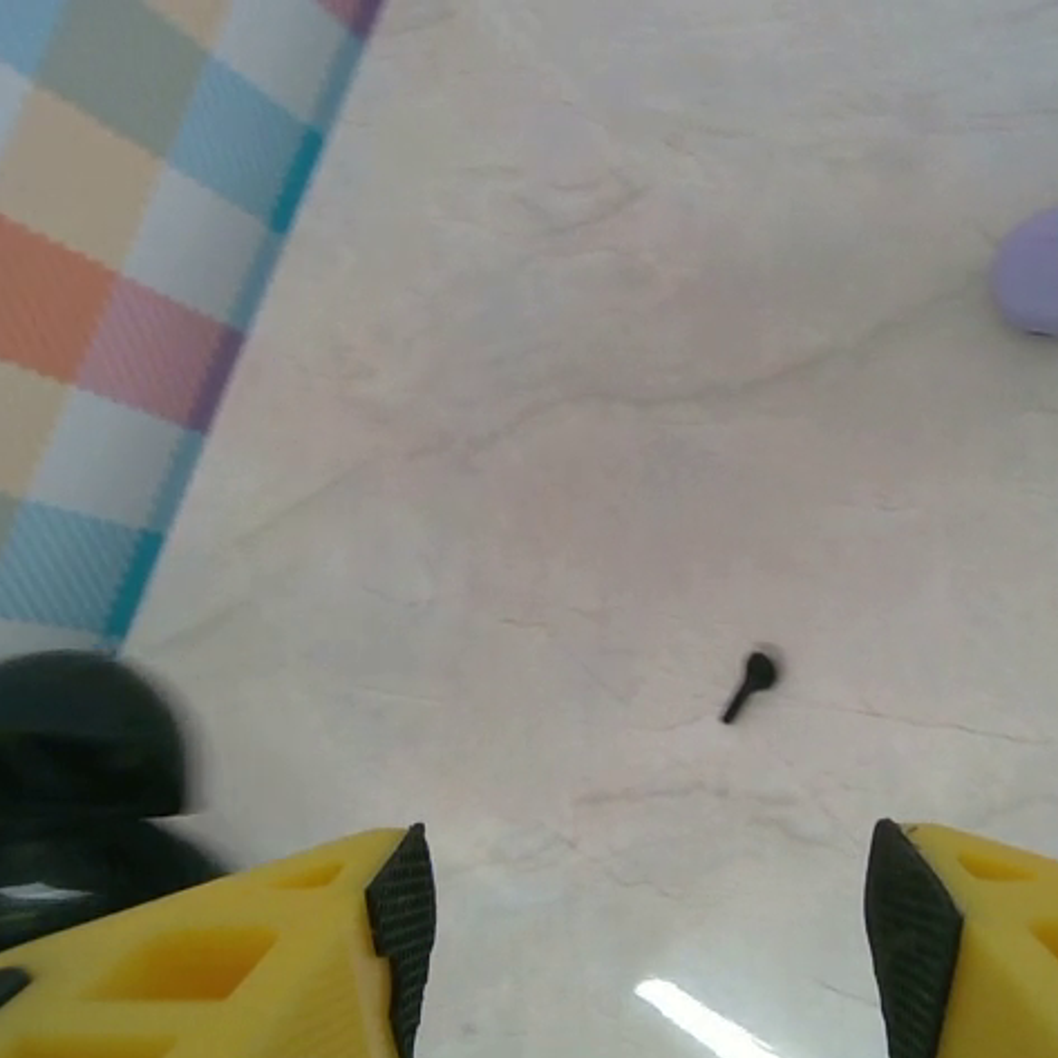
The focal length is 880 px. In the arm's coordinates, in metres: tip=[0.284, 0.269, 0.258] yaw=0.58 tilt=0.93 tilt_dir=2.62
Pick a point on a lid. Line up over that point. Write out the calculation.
Lid: at (45, 732)
Where the gripper would land: (1027, 851)
Error right in the picture ≈ -0.071 m
Error up in the picture ≈ 0.016 m
Picture right, in the arm's axes = (cos(yaw), sin(yaw)) = (cos(0.58), sin(0.58)) = (0.836, 0.548)
Picture up, in the arm's axes = (-sin(yaw), cos(yaw)) = (-0.548, 0.836)
Move = error right · picture right + error up · picture up = -0.071 · (0.836, 0.548) + 0.016 · (-0.548, 0.836) = (-0.068, -0.026) m
New position = tip + move = (0.284, 0.269) + (-0.068, -0.026) = (0.216, 0.243) m
Length of the move = √((-0.068)² + (-0.026)²) = 0.073 m
Lined up to begin with (within 0.02 m)? 0.073 ≥ 0.02, so no
